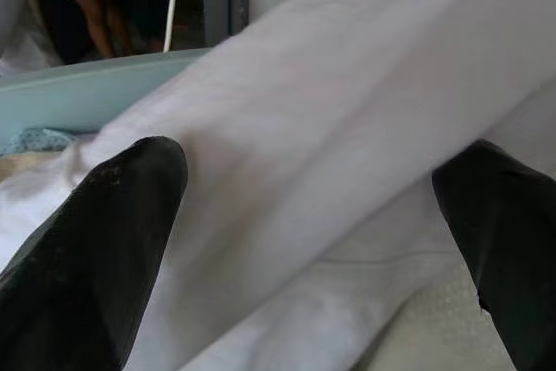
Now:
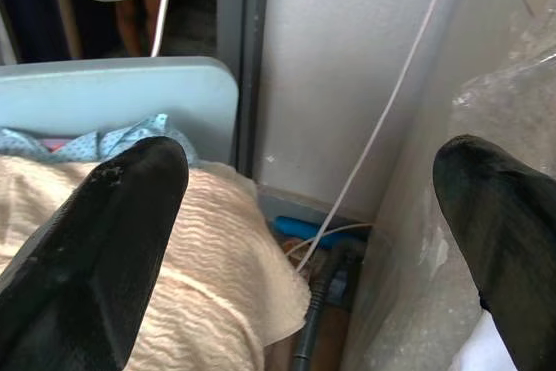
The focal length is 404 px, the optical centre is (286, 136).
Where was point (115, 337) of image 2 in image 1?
on the gripper
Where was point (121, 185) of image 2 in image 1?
on the gripper
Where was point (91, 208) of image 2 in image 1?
on the gripper
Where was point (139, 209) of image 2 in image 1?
on the gripper
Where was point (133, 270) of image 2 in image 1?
on the gripper
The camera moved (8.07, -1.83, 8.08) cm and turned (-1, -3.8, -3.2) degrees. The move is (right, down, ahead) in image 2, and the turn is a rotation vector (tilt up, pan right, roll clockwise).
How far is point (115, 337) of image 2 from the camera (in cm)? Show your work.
In image 1: it moves with the camera, so can't triangulate
Depth by eye ≈ 6.5 cm
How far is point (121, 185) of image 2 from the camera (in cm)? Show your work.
In image 1: it moves with the camera, so can't triangulate
Depth by eye ≈ 7.1 cm
